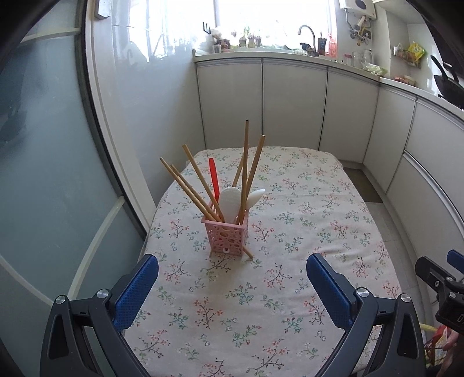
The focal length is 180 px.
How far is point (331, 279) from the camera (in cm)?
7.5
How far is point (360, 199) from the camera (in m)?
0.47
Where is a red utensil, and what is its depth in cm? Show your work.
Pixel: (213, 172)
Endpoints: (211, 158), (218, 199)
Size in the image = √((218 - 211)² + (199 - 158)²) = 42 px
True size ≈ 8.3 cm
Distance from the camera = focal length × true size / size in the image = 180 × 8.3 / 42 = 35.6 cm
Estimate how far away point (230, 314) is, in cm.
27.2
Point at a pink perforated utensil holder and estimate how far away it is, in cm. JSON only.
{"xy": [228, 238], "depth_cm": 33.1}
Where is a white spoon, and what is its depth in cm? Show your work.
Pixel: (253, 198)
Endpoints: (245, 205), (262, 188)
Size in the image = √((262 - 245)² + (205 - 188)²) = 24 px
True size ≈ 4.2 cm
Distance from the camera = focal length × true size / size in the image = 180 × 4.2 / 24 = 31.5 cm
